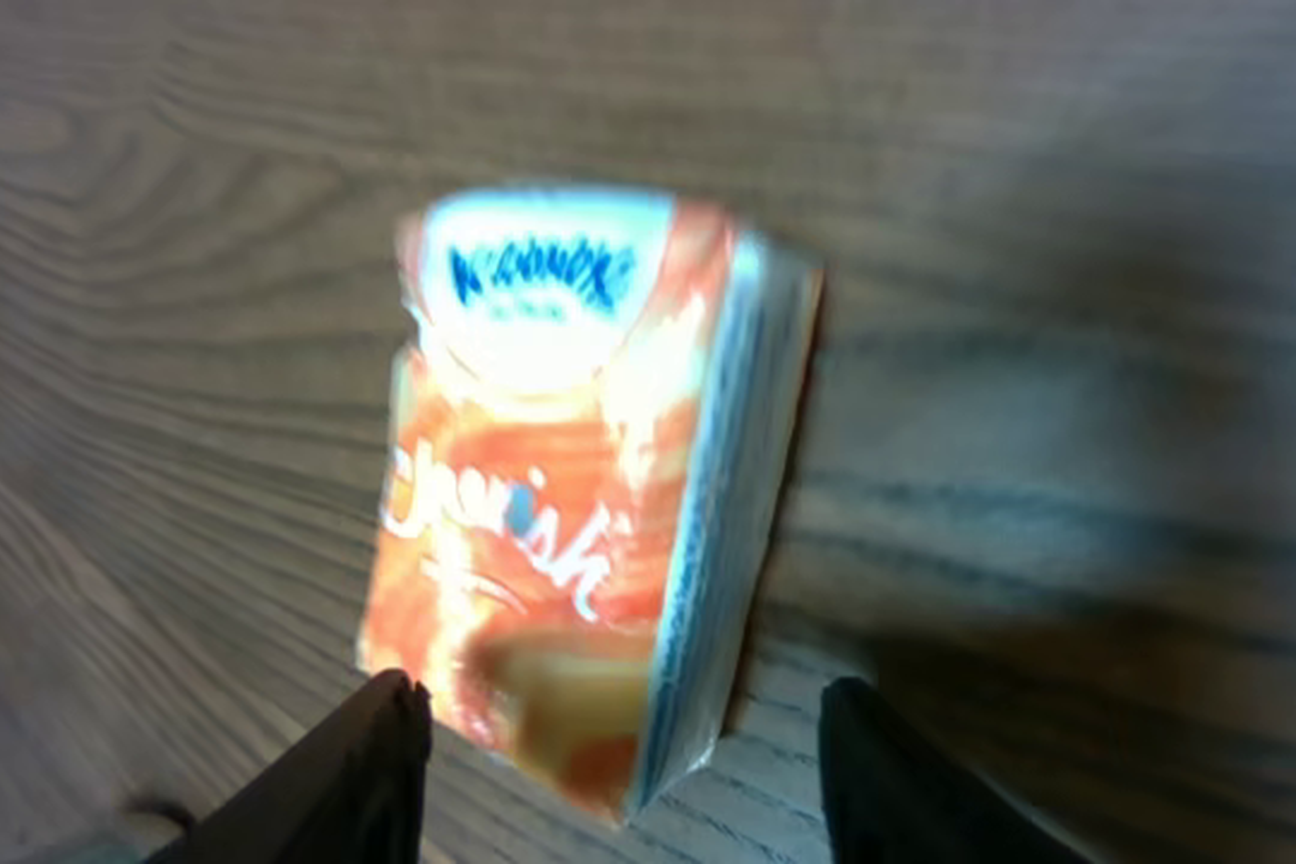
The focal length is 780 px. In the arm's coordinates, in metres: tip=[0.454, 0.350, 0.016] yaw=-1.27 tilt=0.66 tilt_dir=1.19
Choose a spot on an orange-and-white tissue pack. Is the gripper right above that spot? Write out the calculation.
Orange-and-white tissue pack: at (596, 373)
Spot straight below the gripper: (639, 714)
Offset right in the image ≈ -0.004 m
Offset up in the image ≈ 0.042 m
Image right, in the arm's axes = (cos(yaw), sin(yaw)) = (cos(-1.27), sin(-1.27)) = (0.296, -0.955)
Image up, in the arm's axes = (-sin(yaw), cos(yaw)) = (0.955, 0.296)
Move = offset right × image right + offset up × image up = -0.004 × (0.296, -0.955) + 0.042 × (0.955, 0.296) = (0.039, 0.016) m
Target = tip + move = (0.454, 0.350) + (0.039, 0.016) = (0.493, 0.366) m
Distance to move = √(0.039² + 0.016²) = 0.042 m
Lined up (within 0.02 m)? 0.042 ≥ 0.02, so no
